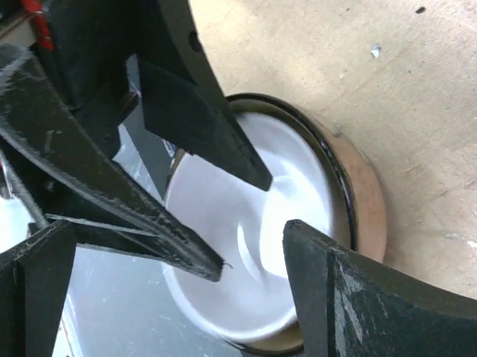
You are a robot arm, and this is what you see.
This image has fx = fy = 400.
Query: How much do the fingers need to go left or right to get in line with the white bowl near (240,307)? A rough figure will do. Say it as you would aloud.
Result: Right by three centimetres.
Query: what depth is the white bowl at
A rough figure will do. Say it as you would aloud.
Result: Twenty-one centimetres.
